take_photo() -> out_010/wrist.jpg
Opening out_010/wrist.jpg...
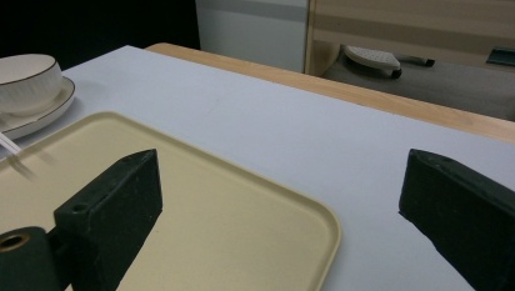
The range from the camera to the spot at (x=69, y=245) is 2.3 inches.
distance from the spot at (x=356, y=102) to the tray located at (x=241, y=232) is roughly 12.2 inches
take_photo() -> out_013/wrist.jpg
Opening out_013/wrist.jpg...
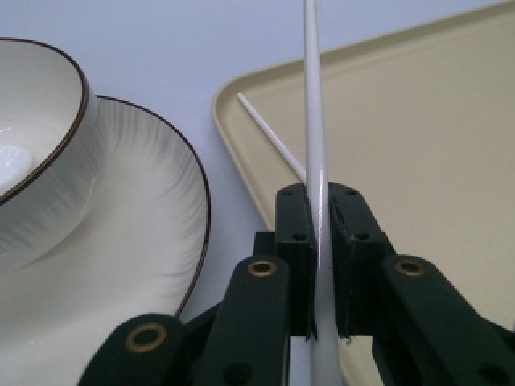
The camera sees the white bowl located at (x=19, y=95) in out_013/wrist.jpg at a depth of 7.1 inches.
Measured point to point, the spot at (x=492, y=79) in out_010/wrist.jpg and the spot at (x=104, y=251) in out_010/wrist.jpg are 86.0 inches apart.
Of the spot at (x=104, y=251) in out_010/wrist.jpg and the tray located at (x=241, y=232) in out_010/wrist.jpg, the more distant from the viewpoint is the tray located at (x=241, y=232) in out_010/wrist.jpg.
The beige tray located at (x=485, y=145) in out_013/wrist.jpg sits 8.3 inches from the camera.
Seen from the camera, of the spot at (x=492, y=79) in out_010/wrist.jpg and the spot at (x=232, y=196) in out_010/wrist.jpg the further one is the spot at (x=492, y=79) in out_010/wrist.jpg.
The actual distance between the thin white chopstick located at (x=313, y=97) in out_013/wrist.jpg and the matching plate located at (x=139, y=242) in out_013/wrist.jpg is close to 4.4 inches.
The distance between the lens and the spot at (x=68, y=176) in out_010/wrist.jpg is 12.1 inches.
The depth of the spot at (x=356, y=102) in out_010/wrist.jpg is 17.7 inches.
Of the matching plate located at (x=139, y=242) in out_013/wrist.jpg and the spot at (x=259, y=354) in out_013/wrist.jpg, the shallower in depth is the spot at (x=259, y=354) in out_013/wrist.jpg.
